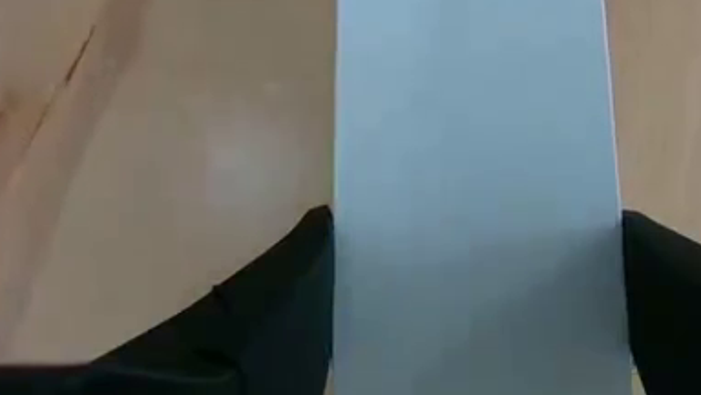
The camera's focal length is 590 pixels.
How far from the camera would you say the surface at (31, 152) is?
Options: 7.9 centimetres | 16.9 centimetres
16.9 centimetres
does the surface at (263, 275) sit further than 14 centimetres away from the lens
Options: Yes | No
No
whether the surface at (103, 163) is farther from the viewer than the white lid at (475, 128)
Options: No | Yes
Yes
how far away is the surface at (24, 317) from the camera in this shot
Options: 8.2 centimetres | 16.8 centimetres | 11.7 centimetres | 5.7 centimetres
16.8 centimetres
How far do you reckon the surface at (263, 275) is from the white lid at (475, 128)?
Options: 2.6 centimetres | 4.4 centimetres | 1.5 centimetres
4.4 centimetres
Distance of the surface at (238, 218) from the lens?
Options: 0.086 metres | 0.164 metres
0.164 metres
